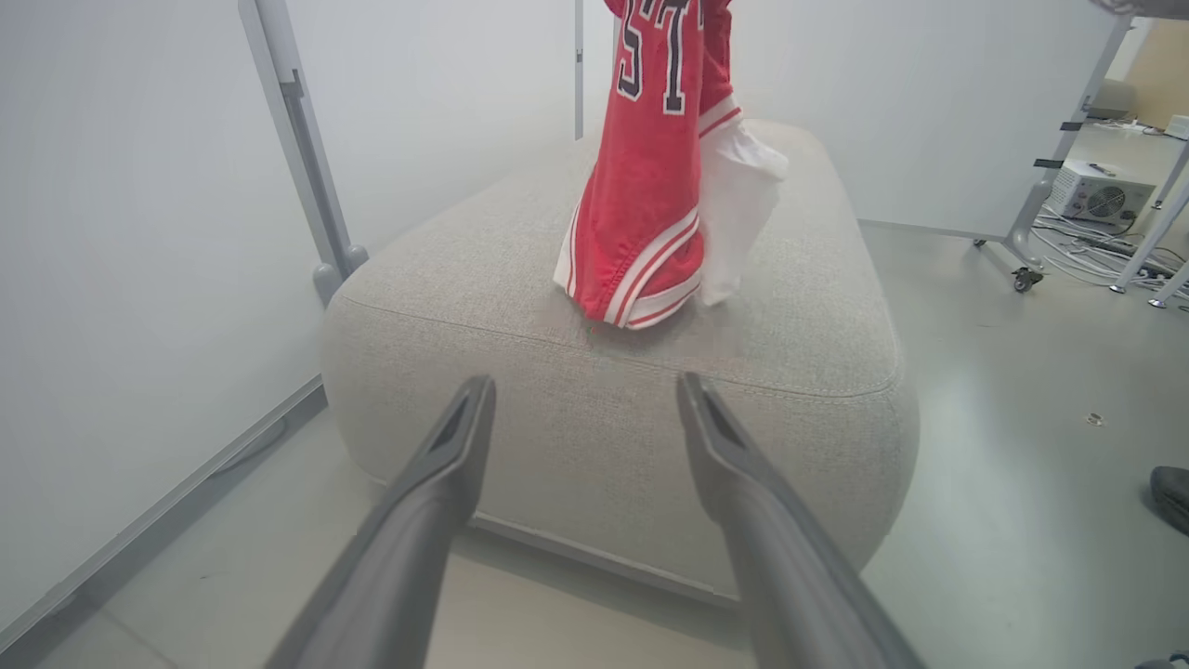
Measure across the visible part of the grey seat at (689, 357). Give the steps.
Physical size: about 56.6 cm
Endpoints: (344, 442), (889, 308)
Size in pixels = sqrt((889 - 344)^2 + (442 - 308)^2) = 561 px
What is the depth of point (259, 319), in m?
0.631
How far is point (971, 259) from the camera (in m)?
1.336
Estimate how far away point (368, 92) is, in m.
0.731
